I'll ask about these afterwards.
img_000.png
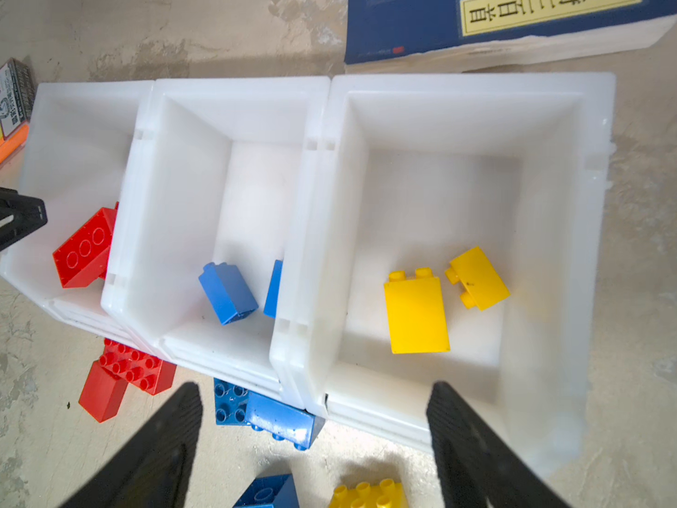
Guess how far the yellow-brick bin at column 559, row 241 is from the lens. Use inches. roughly 5.3 inches
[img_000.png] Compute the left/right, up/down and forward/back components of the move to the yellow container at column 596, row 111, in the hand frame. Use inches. right by 4.5 inches, up by 2.7 inches and forward by 2.7 inches
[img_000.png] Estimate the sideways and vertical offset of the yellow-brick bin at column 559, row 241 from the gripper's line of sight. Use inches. right by 4.2 inches and up by 0.9 inches
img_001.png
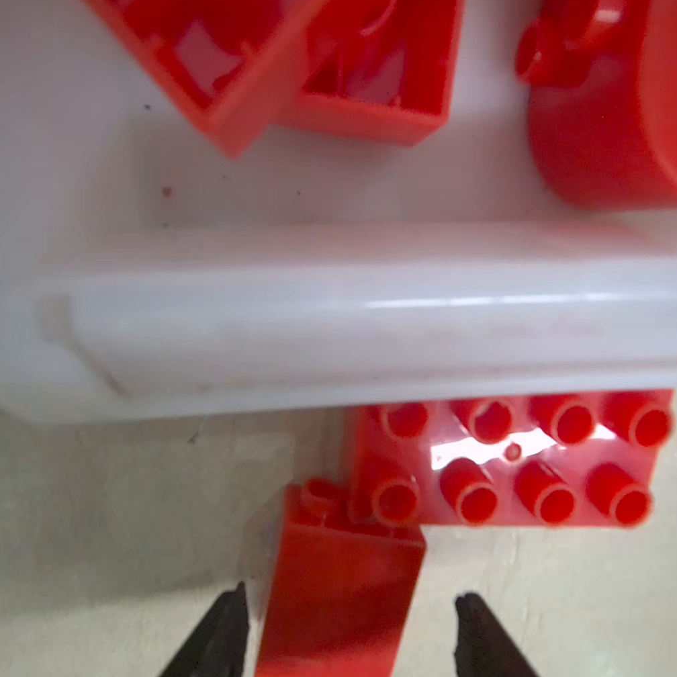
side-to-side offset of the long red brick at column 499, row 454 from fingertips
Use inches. right by 1.2 inches
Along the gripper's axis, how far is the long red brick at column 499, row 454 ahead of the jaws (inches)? roughly 0.4 inches
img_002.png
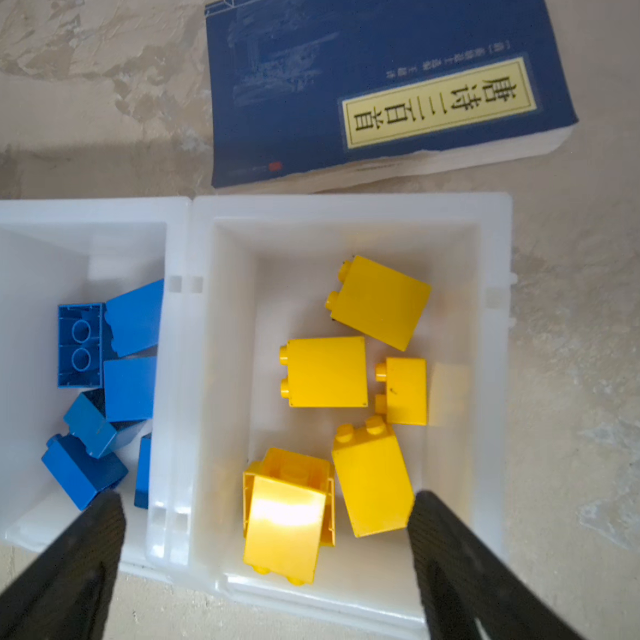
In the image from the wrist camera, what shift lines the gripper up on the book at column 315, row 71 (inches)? right by 1.2 inches and up by 4.2 inches
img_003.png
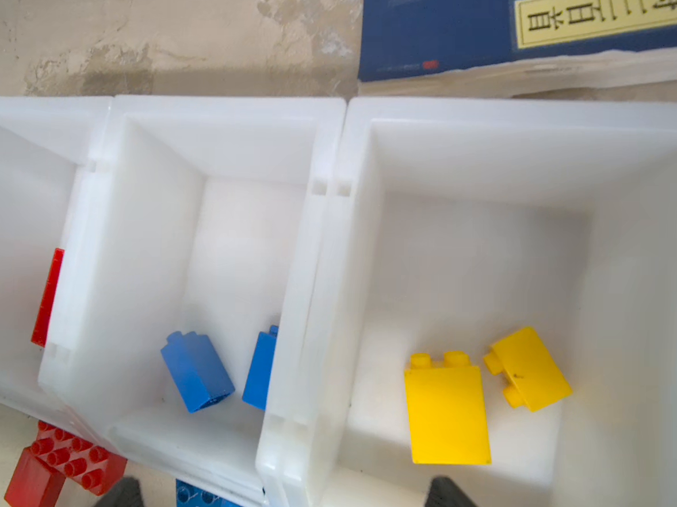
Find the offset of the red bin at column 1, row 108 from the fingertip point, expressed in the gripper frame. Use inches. left by 6.4 inches, up by 2.8 inches and forward by 7.3 inches
